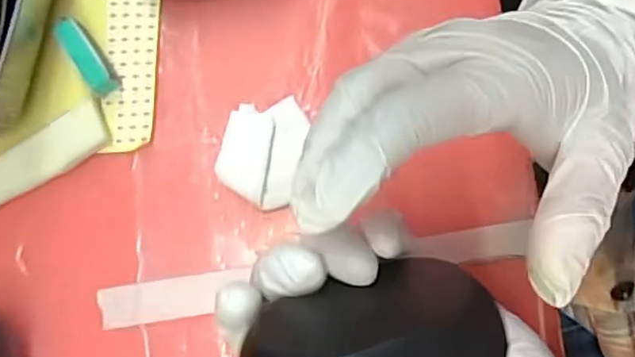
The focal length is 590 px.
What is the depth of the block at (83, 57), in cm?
30.3
